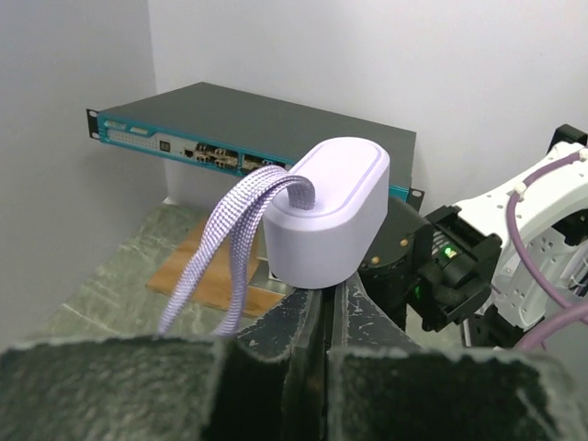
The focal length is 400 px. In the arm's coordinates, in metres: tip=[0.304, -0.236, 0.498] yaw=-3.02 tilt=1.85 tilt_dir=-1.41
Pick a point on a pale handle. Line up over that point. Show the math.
Pale handle: at (330, 211)
Going straight down, the gripper lands at: (334, 269)
Error right in the image ≈ -0.005 m
Error up in the image ≈ -0.027 m, after correcting for the viewing angle (in raw pixels, the point is above the landing spot)
Image right, in the arm's axes = (cos(yaw), sin(yaw)) = (cos(-3.02), sin(-3.02)) = (-0.993, -0.121)
Image up, in the arm's axes = (-sin(yaw), cos(yaw)) = (0.121, -0.993)
Move = error right · image right + error up · image up = -0.005 · (-0.993, -0.121) + (-0.027) · (0.121, -0.993) = (0.002, 0.027) m
Goal = tip + move = (0.304, -0.236) + (0.002, 0.027) = (0.306, -0.209) m
Length of the move = √(0.002² + 0.027²) = 0.027 m
Lined up before the move (within 0.02 m)? 0.027 ≥ 0.02, so no
